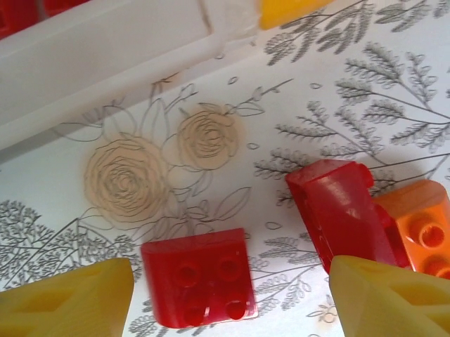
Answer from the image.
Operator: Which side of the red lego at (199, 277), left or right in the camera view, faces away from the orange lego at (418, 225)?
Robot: left
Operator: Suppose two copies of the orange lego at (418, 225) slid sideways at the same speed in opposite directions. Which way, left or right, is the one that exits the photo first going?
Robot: right
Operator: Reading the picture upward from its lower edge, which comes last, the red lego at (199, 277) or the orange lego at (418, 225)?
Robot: the orange lego
